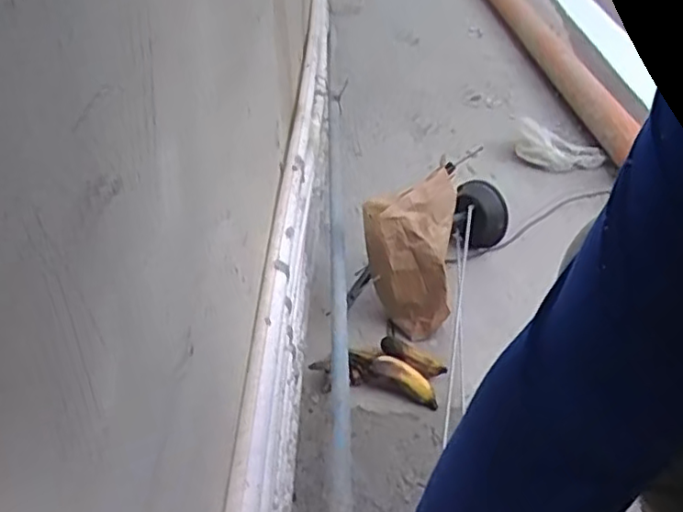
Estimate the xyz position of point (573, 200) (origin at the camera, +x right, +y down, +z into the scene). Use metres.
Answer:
(0.455, -0.109, 1.322)

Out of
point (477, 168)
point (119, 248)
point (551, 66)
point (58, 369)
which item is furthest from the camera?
point (551, 66)

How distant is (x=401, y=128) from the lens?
1.610 meters

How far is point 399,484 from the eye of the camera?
2.660 ft

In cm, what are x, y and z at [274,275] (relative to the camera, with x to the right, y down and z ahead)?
(-7.1, 2.1, 70.7)

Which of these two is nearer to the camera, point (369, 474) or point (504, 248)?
point (369, 474)

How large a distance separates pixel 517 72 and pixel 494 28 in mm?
379

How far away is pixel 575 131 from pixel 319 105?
2.241 feet

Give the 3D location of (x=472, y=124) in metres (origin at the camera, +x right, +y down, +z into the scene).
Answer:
(0.318, -0.321, 1.640)

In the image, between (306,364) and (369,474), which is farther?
(306,364)

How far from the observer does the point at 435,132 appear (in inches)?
62.80

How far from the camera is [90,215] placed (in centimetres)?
21.9

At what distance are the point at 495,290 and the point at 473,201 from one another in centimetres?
18.3

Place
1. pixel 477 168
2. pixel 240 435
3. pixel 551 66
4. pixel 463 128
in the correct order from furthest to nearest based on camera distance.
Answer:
pixel 551 66, pixel 463 128, pixel 477 168, pixel 240 435

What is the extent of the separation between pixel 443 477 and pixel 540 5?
213.9 centimetres

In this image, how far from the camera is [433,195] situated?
94.1cm

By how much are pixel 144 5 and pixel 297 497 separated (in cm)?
63.9

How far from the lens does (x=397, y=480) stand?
815 millimetres

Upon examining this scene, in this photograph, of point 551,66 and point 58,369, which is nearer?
point 58,369

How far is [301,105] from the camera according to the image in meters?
1.159

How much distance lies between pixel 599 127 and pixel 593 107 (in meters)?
0.074

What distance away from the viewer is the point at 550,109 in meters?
1.686

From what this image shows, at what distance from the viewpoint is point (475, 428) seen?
1.479ft
